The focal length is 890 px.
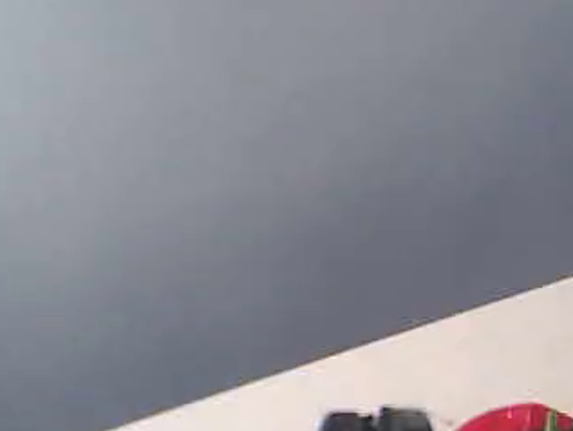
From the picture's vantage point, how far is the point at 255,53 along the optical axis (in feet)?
3.14

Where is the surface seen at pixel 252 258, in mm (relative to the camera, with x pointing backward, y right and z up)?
(-1053, -40, -50)

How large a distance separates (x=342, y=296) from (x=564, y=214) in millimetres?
275

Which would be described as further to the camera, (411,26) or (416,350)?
(411,26)

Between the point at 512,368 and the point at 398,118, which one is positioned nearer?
the point at 512,368

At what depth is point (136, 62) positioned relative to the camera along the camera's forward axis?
0.99 meters

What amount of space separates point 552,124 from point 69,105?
529 millimetres

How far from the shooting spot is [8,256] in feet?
3.68

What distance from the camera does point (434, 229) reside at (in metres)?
0.99

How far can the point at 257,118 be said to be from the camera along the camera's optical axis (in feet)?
3.23

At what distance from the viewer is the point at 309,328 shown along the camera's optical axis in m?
1.07

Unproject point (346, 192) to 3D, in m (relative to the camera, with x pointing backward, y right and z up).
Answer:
(-0.995, 0.067, 0.025)

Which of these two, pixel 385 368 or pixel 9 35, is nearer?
pixel 385 368

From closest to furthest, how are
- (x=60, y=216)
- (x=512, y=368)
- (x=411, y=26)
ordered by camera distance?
(x=512, y=368) → (x=411, y=26) → (x=60, y=216)

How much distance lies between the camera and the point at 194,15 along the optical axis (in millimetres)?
957

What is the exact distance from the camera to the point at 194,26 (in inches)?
37.83

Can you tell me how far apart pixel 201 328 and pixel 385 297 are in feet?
0.77

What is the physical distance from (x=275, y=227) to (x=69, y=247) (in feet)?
0.84

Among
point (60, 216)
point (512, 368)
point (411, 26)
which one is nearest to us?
point (512, 368)

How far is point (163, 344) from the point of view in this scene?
1126 millimetres

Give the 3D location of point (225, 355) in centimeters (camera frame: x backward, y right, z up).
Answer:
(-111.5, -7.5, -17.4)

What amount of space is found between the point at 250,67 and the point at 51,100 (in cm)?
23.2

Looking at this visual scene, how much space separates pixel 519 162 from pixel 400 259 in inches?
6.99
